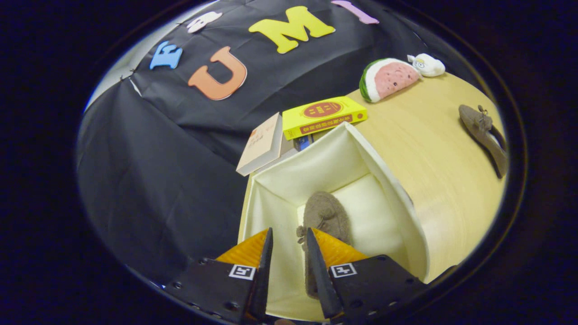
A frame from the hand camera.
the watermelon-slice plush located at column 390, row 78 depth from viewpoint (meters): 0.319
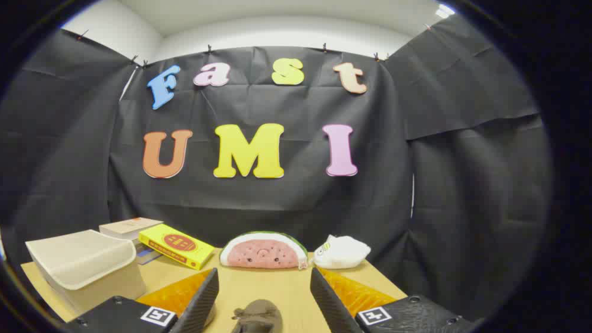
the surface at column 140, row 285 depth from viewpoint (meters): 0.250
